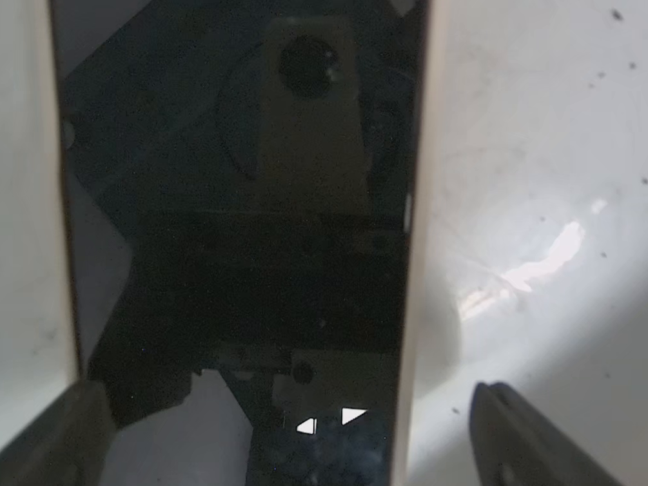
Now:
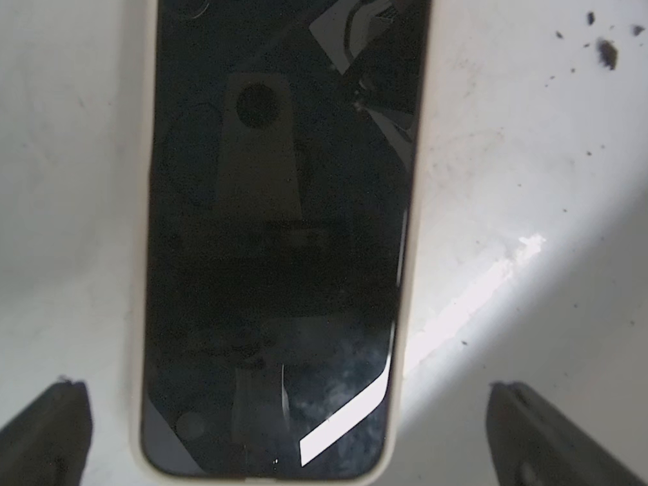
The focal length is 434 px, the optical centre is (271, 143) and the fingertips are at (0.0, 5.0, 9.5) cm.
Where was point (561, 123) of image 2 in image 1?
[610, 138]
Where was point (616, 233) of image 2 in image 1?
out of view
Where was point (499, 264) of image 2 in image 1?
[508, 319]
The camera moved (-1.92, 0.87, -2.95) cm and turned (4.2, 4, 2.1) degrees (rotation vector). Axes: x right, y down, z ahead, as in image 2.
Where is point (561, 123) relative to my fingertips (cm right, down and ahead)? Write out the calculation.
In image 1: (610, 138)
Lens distortion: small
Corrected for the turn = (610, 138) rotated by (-4.2, -4, -2.1) degrees = (564, 158)
Shift in y = 158 − 123 = 35 px
Pixels from centre = 158 − 143 = 15 px
Depth = (focal length × move down − pixels from centre × move ahead) / shift = (434 × 0.87 − 15 × (-2.95)) / 35 = (377.58 − (-44.25)) / 35 = 421.83 / 35 = 12.1 cm
Right of the camera = (x − centre x) × depth / focal length = (561 − 271) × 12.1 / 434 = 8.1 cm
Down from the camera = (y − centre y) × depth / focal length = (123 − 143) × 12.1 / 434 = -0.6 cm
From the fingertips = (right, down, depth) − fingertips = (8.1, -0.6, 12.1) − (0.0, 5.0, 9.5) = (8.1, -5.6, 2.6) cm
If I closed now, would that point be between the fingertips? no
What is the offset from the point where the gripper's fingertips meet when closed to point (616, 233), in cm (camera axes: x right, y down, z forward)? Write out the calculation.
In image 1: out of view, so can't triangulate
Depth ≈ 12.8 cm
Right of the camera ≈ 10.2 cm
Down from the camera ≈ 2.5 cm
From the fingertips = (right, down, depth) − fingertips = (10.2, 2.5, 12.8) − (0.0, 5.0, 9.5) = (10.2, -2.5, 3.3) cm
If I closed now, would that point be between the fingertips? no
